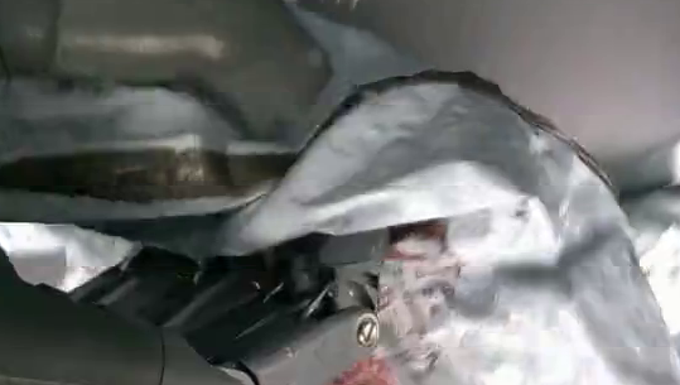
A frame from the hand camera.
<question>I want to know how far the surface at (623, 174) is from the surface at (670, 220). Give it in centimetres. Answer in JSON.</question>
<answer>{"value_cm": 4.8}</answer>
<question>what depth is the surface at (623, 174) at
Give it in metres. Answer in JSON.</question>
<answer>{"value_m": 0.359}</answer>
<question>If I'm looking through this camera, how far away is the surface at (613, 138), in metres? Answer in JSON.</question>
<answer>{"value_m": 0.317}</answer>
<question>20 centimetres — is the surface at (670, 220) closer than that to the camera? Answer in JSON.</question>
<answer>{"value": false}</answer>
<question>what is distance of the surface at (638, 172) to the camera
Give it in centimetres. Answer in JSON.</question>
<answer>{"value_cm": 36.5}</answer>
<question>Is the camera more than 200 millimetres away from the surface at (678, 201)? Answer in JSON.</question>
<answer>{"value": true}</answer>
